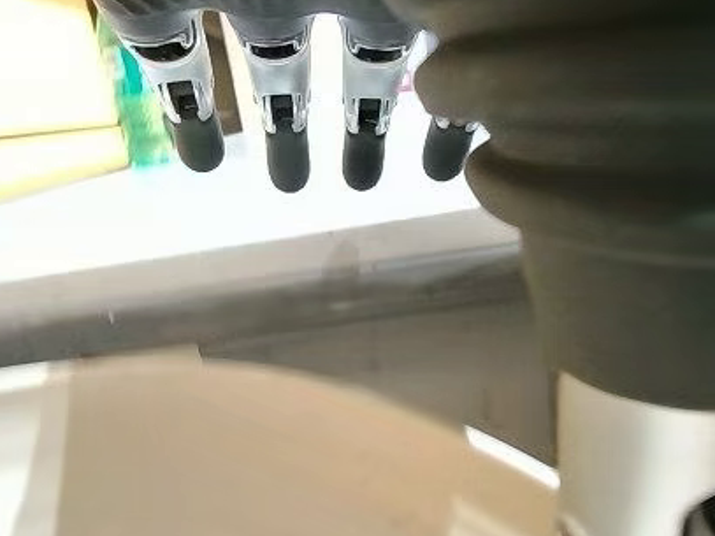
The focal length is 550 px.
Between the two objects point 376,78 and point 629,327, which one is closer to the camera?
point 629,327

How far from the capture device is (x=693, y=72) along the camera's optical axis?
4.8cm

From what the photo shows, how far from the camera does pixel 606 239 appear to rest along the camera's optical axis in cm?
5.6

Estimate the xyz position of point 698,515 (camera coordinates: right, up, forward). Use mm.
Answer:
(39, -29, 67)

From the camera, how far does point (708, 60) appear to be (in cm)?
4.8

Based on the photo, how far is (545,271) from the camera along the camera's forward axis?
6.5 centimetres

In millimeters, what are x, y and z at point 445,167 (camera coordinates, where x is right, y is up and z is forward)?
(29, 34, 189)

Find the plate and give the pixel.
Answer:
(173, 531)

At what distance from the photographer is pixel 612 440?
0.219 feet

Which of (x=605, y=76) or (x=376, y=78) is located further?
(x=376, y=78)

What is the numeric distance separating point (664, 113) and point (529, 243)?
0.063 ft

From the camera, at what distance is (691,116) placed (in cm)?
5.0

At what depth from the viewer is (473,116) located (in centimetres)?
6.3

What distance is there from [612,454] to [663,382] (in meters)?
0.012

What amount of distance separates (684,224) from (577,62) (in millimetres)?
17

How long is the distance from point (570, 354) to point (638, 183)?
2.2 cm

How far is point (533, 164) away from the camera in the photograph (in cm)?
6.1
